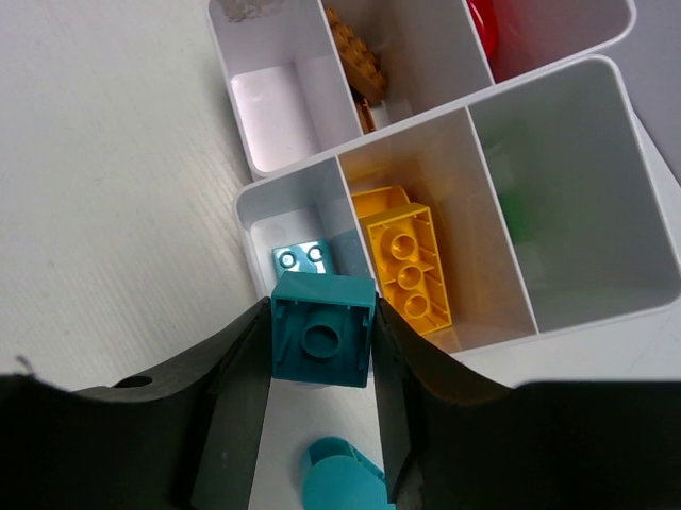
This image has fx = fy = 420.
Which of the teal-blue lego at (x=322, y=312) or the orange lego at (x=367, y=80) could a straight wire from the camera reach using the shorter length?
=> the teal-blue lego
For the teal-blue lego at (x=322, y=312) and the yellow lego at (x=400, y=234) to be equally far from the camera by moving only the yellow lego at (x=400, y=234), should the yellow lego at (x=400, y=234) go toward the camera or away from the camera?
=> toward the camera
